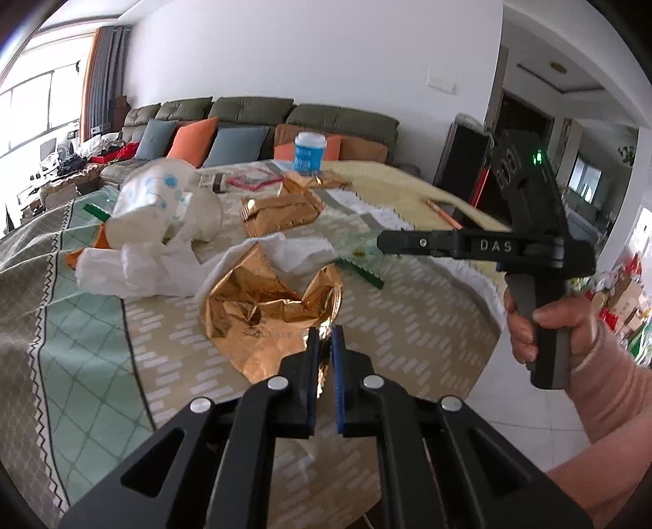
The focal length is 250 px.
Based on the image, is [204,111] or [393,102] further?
[204,111]

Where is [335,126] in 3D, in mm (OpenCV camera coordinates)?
(50, -858, 1320)

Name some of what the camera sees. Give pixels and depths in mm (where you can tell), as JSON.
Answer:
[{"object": "patterned tablecloth", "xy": [102, 366]}, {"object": "sofa", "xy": [265, 122], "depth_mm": 1410}, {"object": "open copper foil bag", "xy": [265, 309], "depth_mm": 139}]

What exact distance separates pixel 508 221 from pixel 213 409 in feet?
5.979

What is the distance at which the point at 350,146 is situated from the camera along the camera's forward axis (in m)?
1.272

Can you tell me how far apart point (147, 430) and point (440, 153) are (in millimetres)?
1754

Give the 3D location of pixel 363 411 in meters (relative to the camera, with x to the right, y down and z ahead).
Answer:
(0.011, 0.043, 0.067)

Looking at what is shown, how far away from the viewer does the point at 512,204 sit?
159 millimetres

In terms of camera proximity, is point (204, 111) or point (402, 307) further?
point (204, 111)

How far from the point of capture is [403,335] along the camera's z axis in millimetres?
171

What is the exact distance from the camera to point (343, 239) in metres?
0.257

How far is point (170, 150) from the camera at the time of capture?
1.448m

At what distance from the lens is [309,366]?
0.088 metres

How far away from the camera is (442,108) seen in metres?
1.221

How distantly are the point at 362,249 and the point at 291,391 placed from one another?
0.608 feet

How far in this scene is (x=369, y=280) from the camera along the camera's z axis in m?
0.211

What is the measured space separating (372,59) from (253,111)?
2.883ft

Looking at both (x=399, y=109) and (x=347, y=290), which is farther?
(x=399, y=109)
